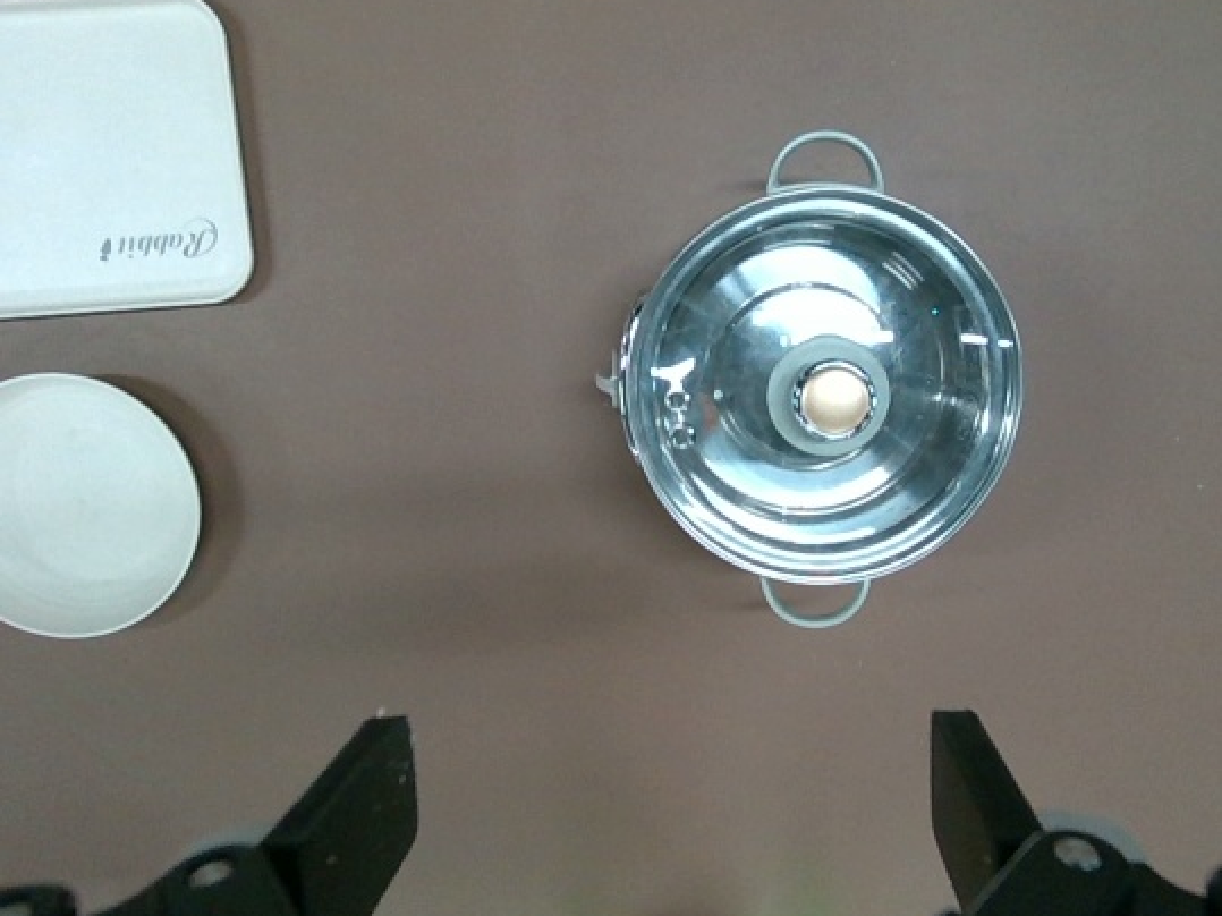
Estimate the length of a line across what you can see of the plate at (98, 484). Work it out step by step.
Real size: about 19.0 cm
Opposite edges: (100, 382), (100, 633)
Size in the image = 633 - 382 = 251 px
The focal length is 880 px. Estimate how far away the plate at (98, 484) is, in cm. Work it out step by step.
Depth = focal length * real size / size in the image = 880 * 19.0 / 251 = 66.6 cm
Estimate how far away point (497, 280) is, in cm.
65.1
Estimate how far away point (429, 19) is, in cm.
63.1
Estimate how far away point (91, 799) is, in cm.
68.8
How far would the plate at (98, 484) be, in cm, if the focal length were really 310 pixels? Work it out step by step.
Depth = focal length * real size / size in the image = 310 * 19.0 / 251 = 23.5 cm
